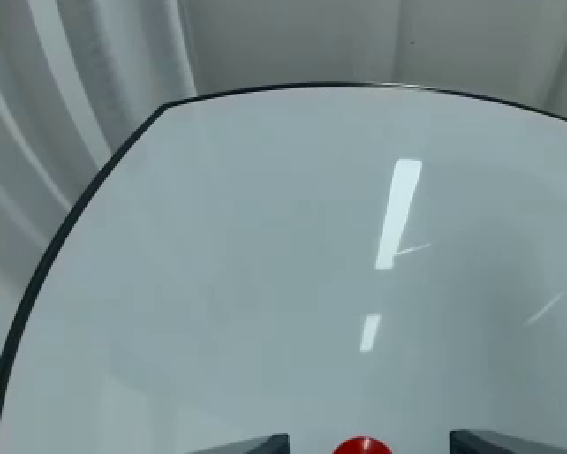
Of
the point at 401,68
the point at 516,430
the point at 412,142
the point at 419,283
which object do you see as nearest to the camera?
the point at 516,430

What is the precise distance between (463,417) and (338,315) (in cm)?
8.9

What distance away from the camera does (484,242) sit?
166 mm

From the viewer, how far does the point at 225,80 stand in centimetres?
202.9

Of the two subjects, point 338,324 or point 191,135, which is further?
point 191,135

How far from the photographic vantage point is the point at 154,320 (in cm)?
16.8

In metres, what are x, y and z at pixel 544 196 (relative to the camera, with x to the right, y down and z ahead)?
(0.264, -0.053, 0.202)

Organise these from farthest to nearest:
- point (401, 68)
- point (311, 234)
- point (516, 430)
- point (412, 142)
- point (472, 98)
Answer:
point (401, 68), point (472, 98), point (412, 142), point (311, 234), point (516, 430)

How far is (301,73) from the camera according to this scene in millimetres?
2001

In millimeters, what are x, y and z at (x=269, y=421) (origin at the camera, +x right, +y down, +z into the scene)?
(-12, 90, 109)

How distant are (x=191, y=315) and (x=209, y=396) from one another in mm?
54

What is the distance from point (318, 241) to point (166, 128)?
36.1 cm

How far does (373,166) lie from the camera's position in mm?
259

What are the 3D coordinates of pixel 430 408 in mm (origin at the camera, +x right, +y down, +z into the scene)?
(66, 85, 93)

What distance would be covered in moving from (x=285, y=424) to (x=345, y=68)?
2300 millimetres

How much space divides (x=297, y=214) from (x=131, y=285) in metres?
0.14

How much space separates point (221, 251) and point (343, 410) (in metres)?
0.14

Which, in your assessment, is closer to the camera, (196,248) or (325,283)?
(325,283)

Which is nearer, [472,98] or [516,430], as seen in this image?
[516,430]

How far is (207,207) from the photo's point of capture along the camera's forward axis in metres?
0.25

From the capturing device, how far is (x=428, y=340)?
120mm

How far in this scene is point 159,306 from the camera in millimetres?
176

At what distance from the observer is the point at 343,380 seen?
0.12 m
